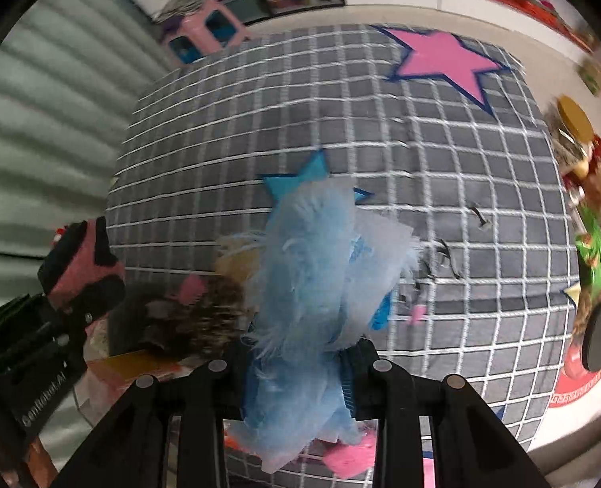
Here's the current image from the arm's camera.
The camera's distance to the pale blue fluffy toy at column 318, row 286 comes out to 8.3cm.
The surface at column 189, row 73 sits 38.6cm from the camera.
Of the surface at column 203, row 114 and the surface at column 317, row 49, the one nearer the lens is the surface at column 317, row 49.
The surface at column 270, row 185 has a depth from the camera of 29.9cm.
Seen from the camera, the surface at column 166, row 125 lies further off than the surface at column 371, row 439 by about 18.3cm.
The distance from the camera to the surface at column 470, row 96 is 23.7cm.
